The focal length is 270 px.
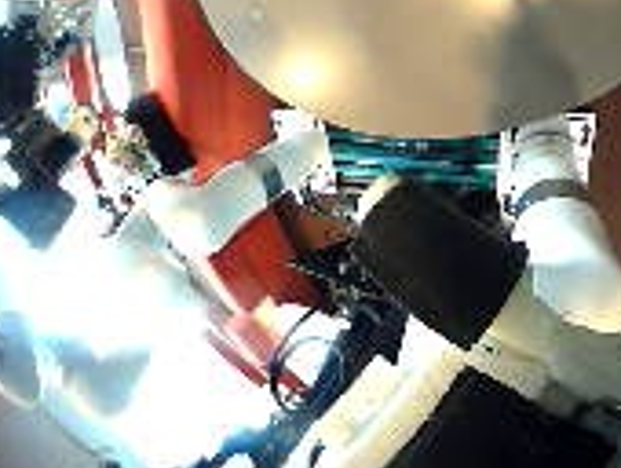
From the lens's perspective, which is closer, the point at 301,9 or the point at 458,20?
the point at 458,20

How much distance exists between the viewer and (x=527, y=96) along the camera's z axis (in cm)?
21.4

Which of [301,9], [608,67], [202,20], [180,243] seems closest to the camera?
[608,67]

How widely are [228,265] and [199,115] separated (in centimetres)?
104.3

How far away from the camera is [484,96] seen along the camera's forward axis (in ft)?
0.809

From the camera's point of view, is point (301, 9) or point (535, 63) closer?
point (535, 63)

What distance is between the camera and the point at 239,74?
1.042 metres

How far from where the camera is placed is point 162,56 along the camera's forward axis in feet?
2.697

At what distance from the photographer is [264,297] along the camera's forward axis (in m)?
2.036

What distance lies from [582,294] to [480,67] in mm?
252

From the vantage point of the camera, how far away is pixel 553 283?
14.6 centimetres

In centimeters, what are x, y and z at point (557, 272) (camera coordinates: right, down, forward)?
(16.5, 3.9, 14.8)

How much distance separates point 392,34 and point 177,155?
0.989 meters

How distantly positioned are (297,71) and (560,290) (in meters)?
0.433

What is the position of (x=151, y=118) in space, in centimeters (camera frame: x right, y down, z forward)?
(-64.8, -40.4, 98.0)

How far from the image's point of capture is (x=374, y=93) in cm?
33.4

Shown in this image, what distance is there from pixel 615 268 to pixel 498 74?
0.231 metres

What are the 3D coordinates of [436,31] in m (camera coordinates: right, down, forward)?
(0.135, -0.224, 0.231)

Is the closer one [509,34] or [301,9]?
[509,34]

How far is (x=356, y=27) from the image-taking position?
0.288 meters

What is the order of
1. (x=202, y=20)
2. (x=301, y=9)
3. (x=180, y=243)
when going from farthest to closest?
1. (x=202, y=20)
2. (x=180, y=243)
3. (x=301, y=9)

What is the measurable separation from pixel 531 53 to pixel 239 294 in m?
1.950

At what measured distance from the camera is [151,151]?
0.988 m
